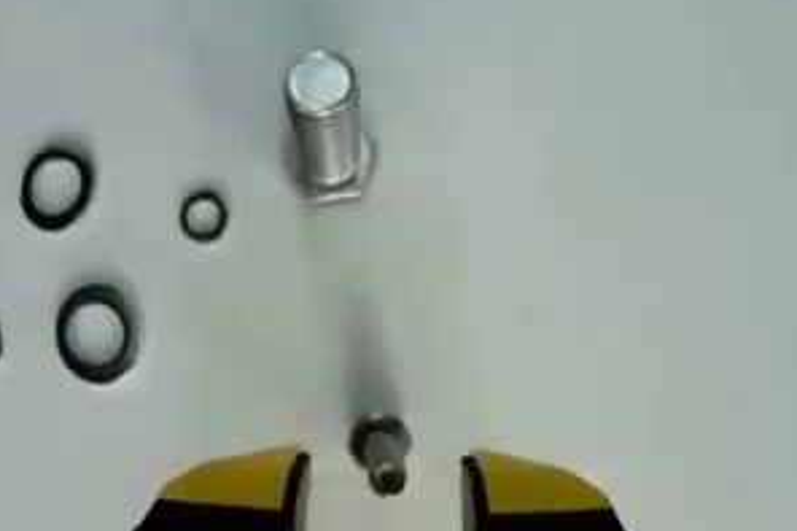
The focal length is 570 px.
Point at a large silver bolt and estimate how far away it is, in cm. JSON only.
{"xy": [324, 103], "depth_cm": 13.7}
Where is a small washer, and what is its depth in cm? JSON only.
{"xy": [205, 216], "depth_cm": 19.8}
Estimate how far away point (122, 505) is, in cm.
17.2
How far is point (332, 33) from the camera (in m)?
0.22
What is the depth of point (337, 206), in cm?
20.0
